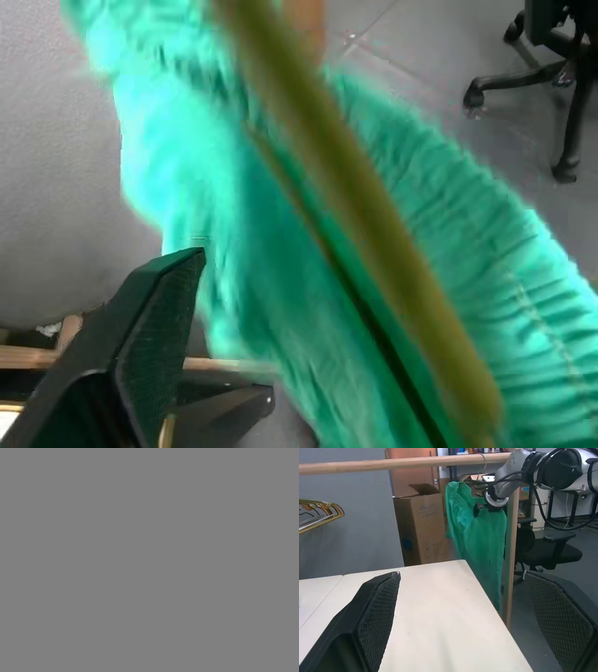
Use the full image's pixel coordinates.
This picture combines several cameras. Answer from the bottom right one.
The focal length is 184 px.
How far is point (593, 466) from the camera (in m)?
0.276
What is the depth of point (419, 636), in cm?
29.8
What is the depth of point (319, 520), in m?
0.612
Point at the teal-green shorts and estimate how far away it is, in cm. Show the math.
Pixel: (479, 541)
Opposite edges: (455, 547), (504, 544)
Apparent size = √((504 − 455)² + (547 − 544)²) = 49 px
Actual size ≈ 17.4 cm
Depth = focal length × actual size / apparent size = 184 × 17.4 / 49 = 65.3 cm
